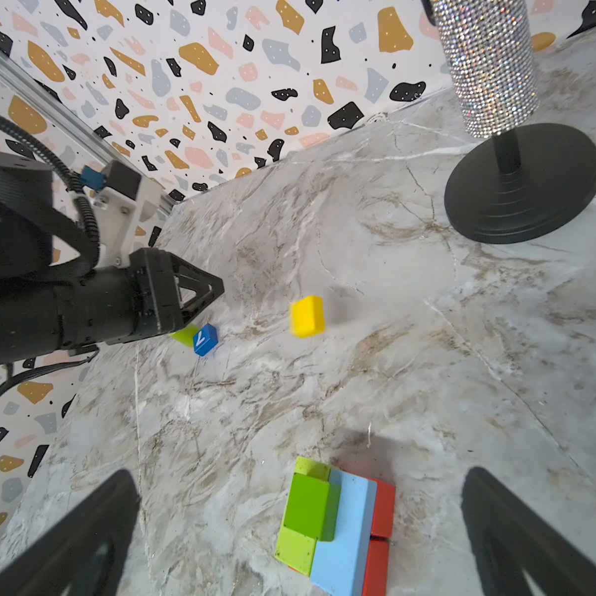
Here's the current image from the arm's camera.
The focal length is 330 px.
A scanner reads this picture one horizontal line at a time, beginning with the top line. Which of the tower or the yellow cube at (x=306, y=316) does it reach first?
Answer: the yellow cube
If the photo is trimmed a little at a time from the bottom, which of the yellow cube at (x=306, y=316) or the tower gets cut off first?
Answer: the tower
Judging sizes from this photo as if everything were the same distance away, would you overestimate or underestimate the size of the yellow cube at (x=306, y=316) relative to the tower?
Answer: underestimate
